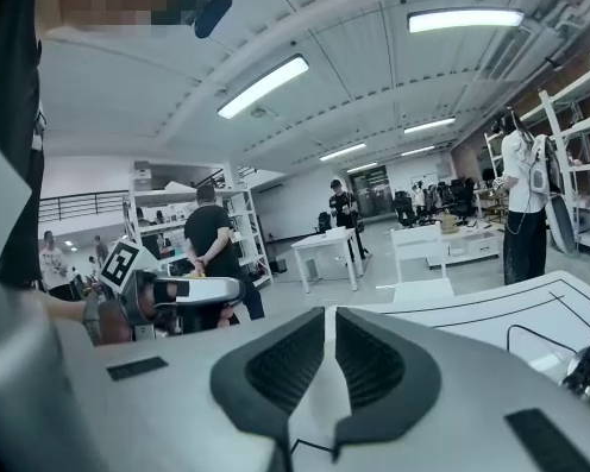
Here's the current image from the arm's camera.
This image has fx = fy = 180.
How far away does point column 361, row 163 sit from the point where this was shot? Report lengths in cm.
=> Approximately 425.2 cm.
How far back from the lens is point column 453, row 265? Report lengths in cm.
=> About 177.7 cm.
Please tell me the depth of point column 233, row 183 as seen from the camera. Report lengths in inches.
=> Approximately 139.7 in.
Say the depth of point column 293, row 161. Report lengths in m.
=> The camera is 4.499 m from point column 293, row 161.
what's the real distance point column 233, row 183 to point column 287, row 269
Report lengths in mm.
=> Best guess: 2145 mm.
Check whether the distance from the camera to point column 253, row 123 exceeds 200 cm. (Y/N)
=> Y.
